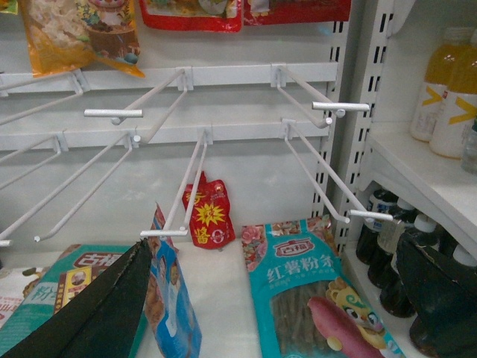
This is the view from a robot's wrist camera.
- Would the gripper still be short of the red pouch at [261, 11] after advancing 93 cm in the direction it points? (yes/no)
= No
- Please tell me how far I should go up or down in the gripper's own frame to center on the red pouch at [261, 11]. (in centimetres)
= up by 7.1
